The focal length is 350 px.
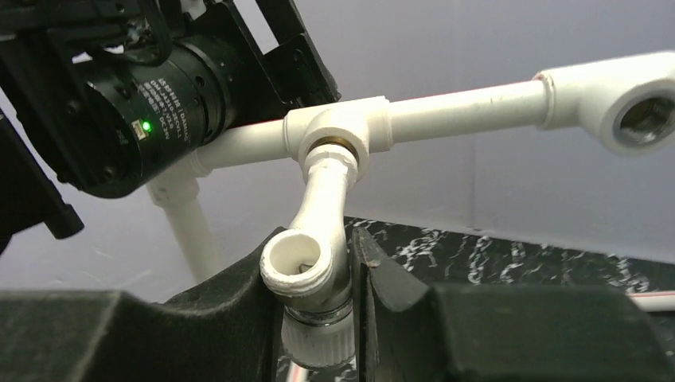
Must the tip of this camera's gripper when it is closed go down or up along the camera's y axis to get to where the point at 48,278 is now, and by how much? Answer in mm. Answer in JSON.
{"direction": "down", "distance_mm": 91}

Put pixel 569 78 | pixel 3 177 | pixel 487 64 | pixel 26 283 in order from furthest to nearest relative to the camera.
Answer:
1. pixel 487 64
2. pixel 26 283
3. pixel 569 78
4. pixel 3 177

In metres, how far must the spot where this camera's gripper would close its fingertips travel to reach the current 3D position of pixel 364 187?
0.679

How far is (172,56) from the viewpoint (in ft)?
0.567

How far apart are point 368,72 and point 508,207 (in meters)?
0.379

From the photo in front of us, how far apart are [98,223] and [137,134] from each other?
438 millimetres

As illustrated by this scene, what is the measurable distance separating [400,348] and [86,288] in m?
0.572

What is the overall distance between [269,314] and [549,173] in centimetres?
63.2

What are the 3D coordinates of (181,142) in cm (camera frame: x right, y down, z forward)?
(-7.6, -2.5, 16.7)

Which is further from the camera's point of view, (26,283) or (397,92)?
(397,92)

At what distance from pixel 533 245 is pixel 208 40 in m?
0.656

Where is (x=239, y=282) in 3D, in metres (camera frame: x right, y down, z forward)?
(-0.024, 0.022, 0.086)

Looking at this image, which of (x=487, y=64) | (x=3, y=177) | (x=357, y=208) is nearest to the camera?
(x=3, y=177)

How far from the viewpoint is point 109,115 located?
0.444 ft

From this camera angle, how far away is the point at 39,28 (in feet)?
0.394

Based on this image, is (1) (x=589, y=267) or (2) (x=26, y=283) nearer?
(2) (x=26, y=283)

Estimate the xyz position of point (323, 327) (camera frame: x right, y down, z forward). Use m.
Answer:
(-0.005, 0.048, 0.124)

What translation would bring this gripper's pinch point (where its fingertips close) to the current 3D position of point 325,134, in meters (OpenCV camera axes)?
(0.001, -0.049, 0.033)

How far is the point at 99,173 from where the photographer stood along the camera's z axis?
0.475 ft

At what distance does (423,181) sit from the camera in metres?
0.734

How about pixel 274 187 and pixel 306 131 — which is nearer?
pixel 306 131

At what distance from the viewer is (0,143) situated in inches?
4.33

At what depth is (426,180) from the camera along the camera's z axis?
72.9cm

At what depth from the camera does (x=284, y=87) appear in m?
0.231

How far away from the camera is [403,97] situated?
0.670 meters

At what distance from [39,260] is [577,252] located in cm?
82.3

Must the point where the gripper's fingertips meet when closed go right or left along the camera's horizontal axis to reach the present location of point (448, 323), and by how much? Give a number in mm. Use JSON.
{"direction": "right", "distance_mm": 21}
